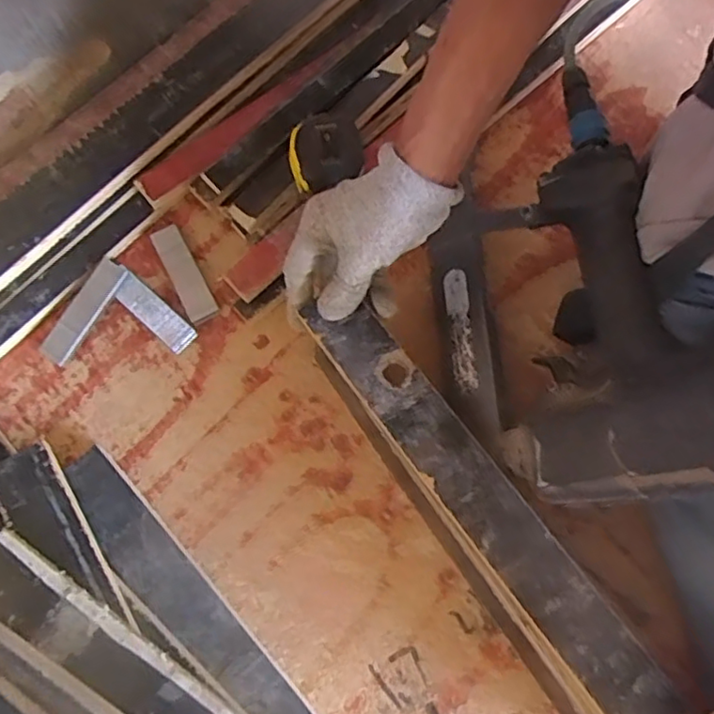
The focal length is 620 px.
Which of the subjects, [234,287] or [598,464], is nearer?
[598,464]

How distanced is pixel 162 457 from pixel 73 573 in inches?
4.31

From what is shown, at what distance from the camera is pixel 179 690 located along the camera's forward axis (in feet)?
1.345

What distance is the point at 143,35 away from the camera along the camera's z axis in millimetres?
688

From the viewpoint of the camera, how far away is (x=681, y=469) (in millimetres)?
372

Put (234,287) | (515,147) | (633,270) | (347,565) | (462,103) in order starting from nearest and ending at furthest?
(462,103) → (633,270) → (347,565) → (234,287) → (515,147)

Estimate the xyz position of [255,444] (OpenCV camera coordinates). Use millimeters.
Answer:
(-85, 74, 520)

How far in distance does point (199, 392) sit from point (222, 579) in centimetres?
15.5

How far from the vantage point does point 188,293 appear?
552 mm

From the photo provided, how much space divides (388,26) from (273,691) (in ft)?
1.932

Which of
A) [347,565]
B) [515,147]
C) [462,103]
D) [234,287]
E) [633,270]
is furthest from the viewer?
[515,147]

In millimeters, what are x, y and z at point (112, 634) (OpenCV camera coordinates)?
(-165, 187, 419)

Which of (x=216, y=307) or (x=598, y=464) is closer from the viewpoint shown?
(x=598, y=464)

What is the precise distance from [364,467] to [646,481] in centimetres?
21.7

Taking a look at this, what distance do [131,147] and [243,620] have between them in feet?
1.492

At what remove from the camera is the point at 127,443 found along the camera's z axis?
1.701ft

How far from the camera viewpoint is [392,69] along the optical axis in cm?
60.0

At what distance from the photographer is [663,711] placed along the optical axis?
15.64 inches

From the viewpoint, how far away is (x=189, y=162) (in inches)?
22.63

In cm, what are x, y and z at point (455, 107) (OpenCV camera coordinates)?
(6.3, -15.9, 39.7)

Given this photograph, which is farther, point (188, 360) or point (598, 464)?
point (188, 360)

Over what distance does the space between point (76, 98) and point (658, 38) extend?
2.029ft

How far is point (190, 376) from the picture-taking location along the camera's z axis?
1.775 ft
